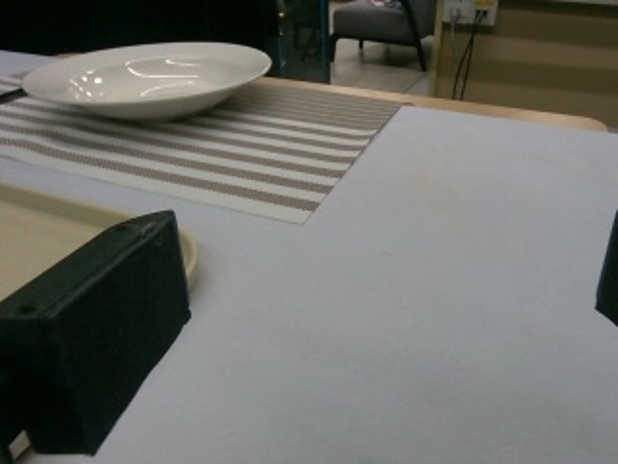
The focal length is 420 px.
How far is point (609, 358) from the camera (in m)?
0.17
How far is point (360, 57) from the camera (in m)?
3.44
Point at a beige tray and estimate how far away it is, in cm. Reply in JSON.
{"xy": [12, 232], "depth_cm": 23.0}
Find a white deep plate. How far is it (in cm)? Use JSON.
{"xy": [149, 78], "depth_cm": 44.9}
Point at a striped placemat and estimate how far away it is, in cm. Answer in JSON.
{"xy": [244, 145], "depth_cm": 33.4}
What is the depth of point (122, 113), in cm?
33.6
